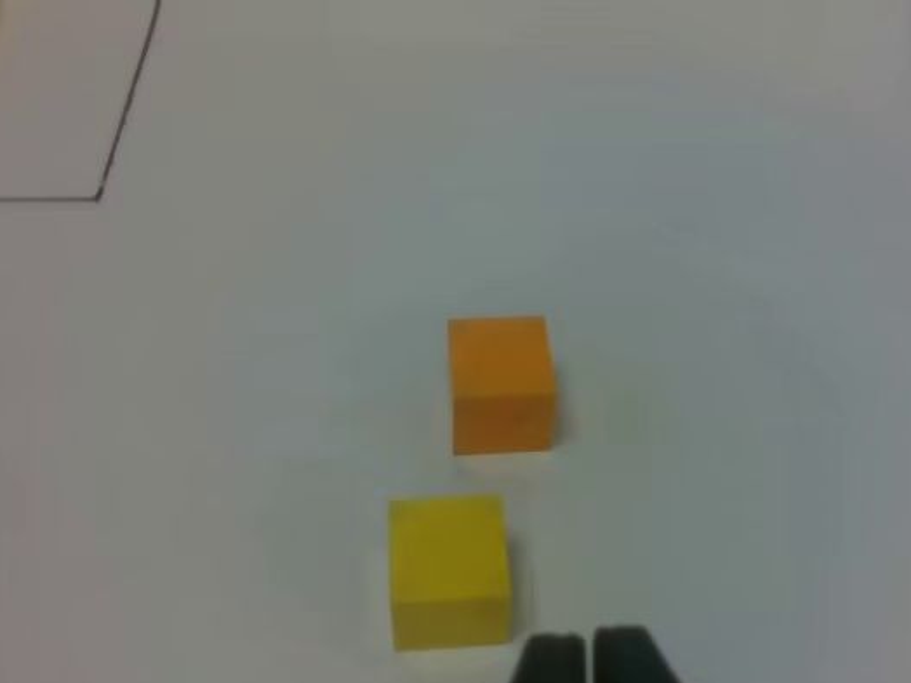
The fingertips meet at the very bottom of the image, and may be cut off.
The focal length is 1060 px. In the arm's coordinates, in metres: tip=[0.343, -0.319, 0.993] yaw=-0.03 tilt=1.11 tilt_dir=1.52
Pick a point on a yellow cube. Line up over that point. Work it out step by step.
Yellow cube: pixel (447, 570)
Going straight down, the gripper lands: below the picture
Error right in the picture ≈ -0.020 m
Error up in the picture ≈ 0.139 m
Picture right, in the arm's axes = (cos(yaw), sin(yaw)) = (cos(-0.03), sin(-0.03)) = (1.000, -0.030)
Picture up, in the arm's axes = (-sin(yaw), cos(yaw)) = (0.030, 1.000)
Move = error right · picture right + error up · picture up = -0.020 · (1.000, -0.030) + 0.139 · (0.030, 1.000) = (-0.016, 0.140) m
Target = tip + move = (0.343, -0.319) + (-0.016, 0.140) = (0.327, -0.179) m
Distance to move = √((-0.016)² + 0.140²) = 0.141 m
Lined up before the move (within 0.02 m)? 0.141 ≥ 0.02, so no
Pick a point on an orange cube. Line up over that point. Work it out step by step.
Orange cube: pixel (501, 381)
Going straight down, the gripper lands: below the picture
Error right in the picture ≈ -0.003 m
Error up in the picture ≈ 0.224 m
Picture right, in the arm's axes = (cos(yaw), sin(yaw)) = (cos(-0.03), sin(-0.03)) = (1.000, -0.030)
Picture up, in the arm's axes = (-sin(yaw), cos(yaw)) = (0.030, 1.000)
Move = error right · picture right + error up · picture up = -0.003 · (1.000, -0.030) + 0.224 · (0.030, 1.000) = (0.004, 0.224) m
Target = tip + move = (0.343, -0.319) + (0.004, 0.224) = (0.347, -0.095) m
Distance to move = √(0.004² + 0.224²) = 0.224 m
Lined up before the move (within 0.02 m)? 0.224 ≥ 0.02, so no
